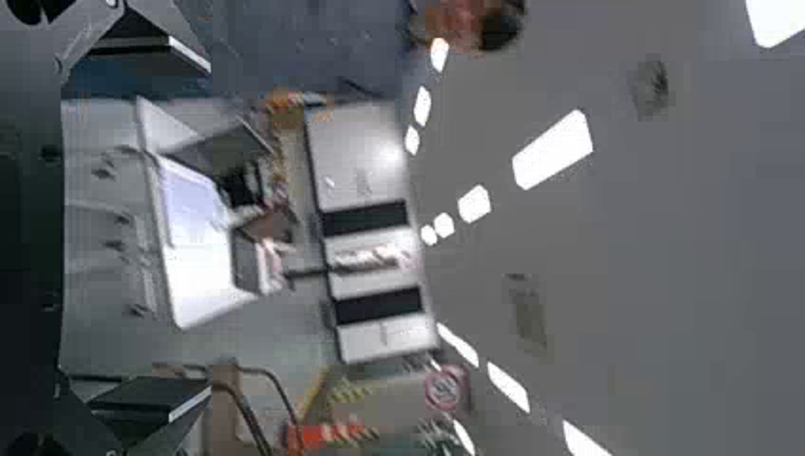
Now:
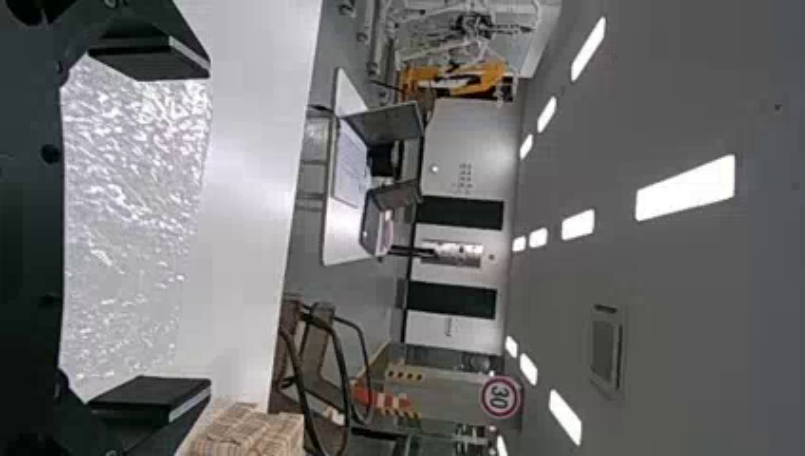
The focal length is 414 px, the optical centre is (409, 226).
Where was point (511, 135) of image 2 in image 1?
[394, 134]
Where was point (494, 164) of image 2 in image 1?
[385, 165]
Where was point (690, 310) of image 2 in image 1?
[583, 258]
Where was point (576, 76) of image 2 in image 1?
[441, 68]
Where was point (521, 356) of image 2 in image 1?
[458, 343]
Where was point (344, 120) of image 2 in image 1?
[165, 157]
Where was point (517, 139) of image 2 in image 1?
[400, 137]
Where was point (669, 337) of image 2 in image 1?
[573, 287]
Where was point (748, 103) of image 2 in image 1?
[581, 62]
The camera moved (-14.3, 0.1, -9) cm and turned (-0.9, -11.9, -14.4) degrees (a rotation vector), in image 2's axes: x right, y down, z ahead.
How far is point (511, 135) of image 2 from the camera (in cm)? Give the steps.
Match in image 1: (394, 134)
Lens distortion: small
Without the rotation = (394, 134) rotated by (0.9, 11.9, 14.4) degrees = (505, 135)
Shift in x = 505 - 511 = -6 px, too small to triangulate
Estimated depth ≈ 983.8 cm
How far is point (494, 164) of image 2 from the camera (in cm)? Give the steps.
Match in image 1: (385, 165)
Lens distortion: small
Without the rotation = (385, 165) rotated by (0.9, 11.9, 14.4) degrees = (488, 164)
Shift in x = 488 - 494 = -6 px, too small to triangulate
Estimated depth ≈ 987.5 cm
